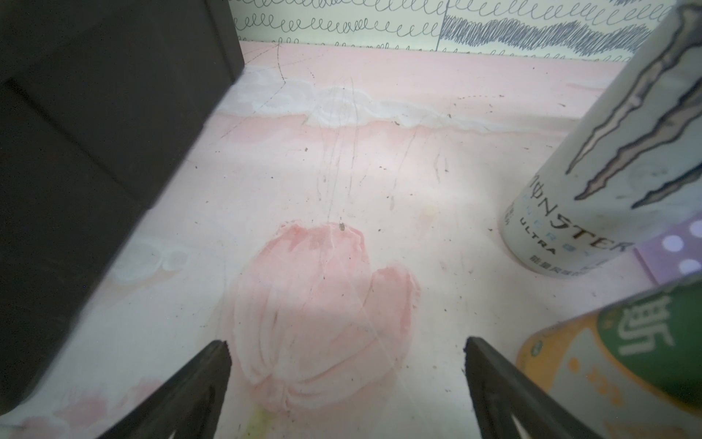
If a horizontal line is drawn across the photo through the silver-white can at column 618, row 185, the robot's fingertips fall below it.
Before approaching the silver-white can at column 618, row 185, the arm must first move 0.11 m right and 0.05 m up.
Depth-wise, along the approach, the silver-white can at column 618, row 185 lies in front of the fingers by 0.03 m.
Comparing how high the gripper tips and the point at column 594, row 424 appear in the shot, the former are higher.
